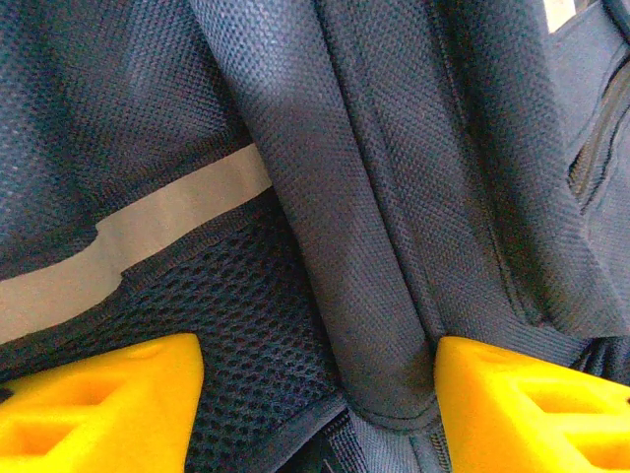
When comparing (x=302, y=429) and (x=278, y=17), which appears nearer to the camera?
(x=278, y=17)

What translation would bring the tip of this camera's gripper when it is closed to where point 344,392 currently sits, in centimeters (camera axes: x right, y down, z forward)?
(0.7, 1.2, 0.6)

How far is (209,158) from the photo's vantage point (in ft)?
0.272

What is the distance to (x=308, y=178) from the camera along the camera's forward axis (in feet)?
0.247

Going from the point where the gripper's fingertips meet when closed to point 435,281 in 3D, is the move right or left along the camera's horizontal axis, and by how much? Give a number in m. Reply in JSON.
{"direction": "right", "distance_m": 0.028}

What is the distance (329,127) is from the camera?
0.239 feet

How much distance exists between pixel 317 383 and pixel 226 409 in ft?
0.079

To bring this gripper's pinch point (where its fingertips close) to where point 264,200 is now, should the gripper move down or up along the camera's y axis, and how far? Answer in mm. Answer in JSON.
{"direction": "up", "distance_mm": 38}

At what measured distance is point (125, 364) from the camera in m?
0.073

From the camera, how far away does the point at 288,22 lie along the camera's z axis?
0.212 ft

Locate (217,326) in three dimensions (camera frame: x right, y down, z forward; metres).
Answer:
(-0.022, 0.021, 0.088)

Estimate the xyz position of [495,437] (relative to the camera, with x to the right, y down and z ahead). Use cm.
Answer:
(3.1, 3.4, 6.5)

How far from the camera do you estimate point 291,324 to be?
0.096m

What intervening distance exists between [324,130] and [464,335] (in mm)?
63

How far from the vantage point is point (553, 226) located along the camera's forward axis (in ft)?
0.272

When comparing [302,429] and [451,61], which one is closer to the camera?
[451,61]

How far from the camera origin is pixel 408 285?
0.298ft

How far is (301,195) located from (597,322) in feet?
0.266

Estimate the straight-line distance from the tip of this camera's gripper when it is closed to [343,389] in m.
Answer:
0.015

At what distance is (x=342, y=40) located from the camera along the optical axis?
69mm

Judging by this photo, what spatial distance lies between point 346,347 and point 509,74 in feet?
0.216

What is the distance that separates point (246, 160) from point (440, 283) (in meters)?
0.054

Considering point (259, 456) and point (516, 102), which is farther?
point (259, 456)

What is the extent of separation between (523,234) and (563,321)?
0.087 ft

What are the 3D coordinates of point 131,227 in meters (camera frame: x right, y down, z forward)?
(-0.037, -0.002, 0.077)
